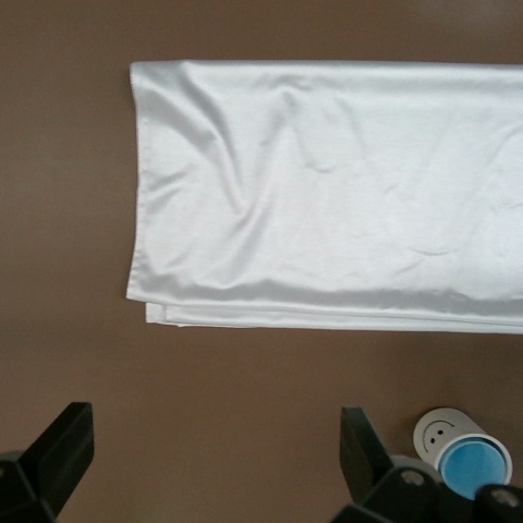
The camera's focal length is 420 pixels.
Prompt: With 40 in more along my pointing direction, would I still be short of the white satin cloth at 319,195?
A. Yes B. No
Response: B

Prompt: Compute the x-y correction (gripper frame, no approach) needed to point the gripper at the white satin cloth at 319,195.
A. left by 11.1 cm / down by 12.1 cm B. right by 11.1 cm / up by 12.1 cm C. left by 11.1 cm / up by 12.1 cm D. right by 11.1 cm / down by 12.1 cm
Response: B

